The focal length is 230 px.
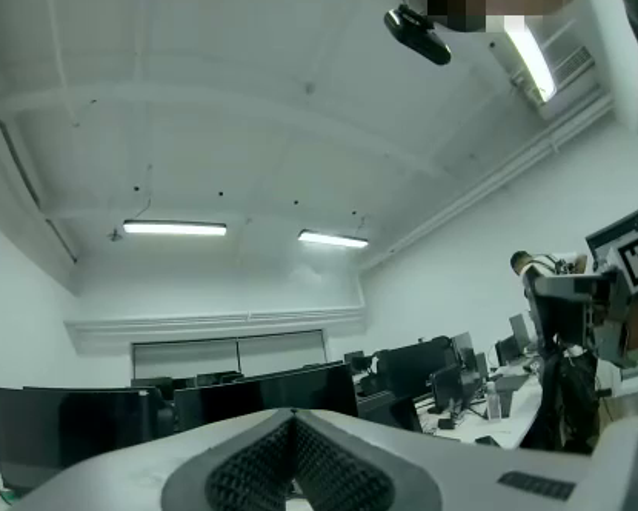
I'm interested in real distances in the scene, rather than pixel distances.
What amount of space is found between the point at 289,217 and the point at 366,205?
51.17 inches

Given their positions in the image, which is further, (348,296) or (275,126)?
(348,296)

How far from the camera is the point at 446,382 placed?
1.29m

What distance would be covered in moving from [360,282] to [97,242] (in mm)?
5120

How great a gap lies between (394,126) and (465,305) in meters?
2.77

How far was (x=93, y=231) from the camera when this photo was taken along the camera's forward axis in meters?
2.60

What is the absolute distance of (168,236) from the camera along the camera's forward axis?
326.1 centimetres

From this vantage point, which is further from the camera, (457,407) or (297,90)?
(297,90)

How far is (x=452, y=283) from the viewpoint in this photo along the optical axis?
11.668 feet

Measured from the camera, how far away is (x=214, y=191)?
2863mm

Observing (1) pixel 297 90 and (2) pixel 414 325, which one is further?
(2) pixel 414 325

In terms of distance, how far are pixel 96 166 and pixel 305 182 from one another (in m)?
2.59

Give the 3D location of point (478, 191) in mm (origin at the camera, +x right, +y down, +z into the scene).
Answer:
(2291, -977, 3059)

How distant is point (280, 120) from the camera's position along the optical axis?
7.680ft

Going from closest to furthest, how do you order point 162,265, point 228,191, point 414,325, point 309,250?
point 228,191, point 162,265, point 414,325, point 309,250

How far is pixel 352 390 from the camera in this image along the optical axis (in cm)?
76.2

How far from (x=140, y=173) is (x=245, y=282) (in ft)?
7.97

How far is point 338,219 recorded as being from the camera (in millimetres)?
4075

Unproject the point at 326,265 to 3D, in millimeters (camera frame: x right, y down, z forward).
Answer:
(167, 210, 4986)

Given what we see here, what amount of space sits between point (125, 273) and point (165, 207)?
1.47 m

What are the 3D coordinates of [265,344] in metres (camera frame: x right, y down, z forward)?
(-1.019, 1.674, 4.098)

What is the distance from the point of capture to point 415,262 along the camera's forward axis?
414.7 centimetres

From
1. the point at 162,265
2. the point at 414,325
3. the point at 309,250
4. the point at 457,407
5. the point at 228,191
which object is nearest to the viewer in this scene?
the point at 457,407
